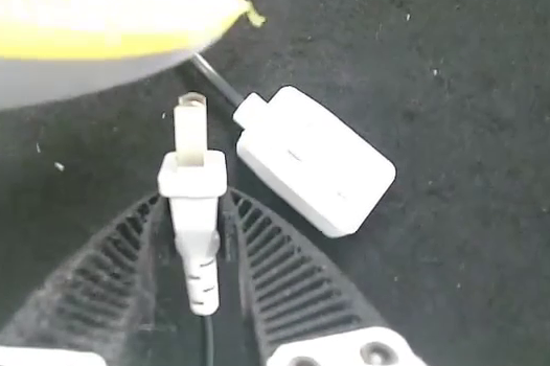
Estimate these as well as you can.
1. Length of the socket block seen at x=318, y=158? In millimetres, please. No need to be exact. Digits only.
57
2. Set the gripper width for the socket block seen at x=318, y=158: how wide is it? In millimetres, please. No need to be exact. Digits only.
33
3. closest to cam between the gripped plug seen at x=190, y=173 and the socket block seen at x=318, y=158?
gripped plug
